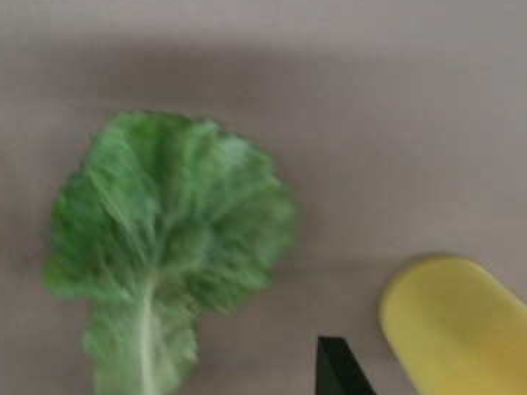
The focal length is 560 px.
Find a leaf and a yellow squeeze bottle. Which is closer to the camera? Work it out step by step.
Leaf: at (164, 247), depth ≈ 27.8 cm
Yellow squeeze bottle: at (503, 375), depth ≈ 21.4 cm
Depths: 21.4 < 27.8
Answer: yellow squeeze bottle
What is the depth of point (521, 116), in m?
0.281
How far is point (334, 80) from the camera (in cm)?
27.6
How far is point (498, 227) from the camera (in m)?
0.296
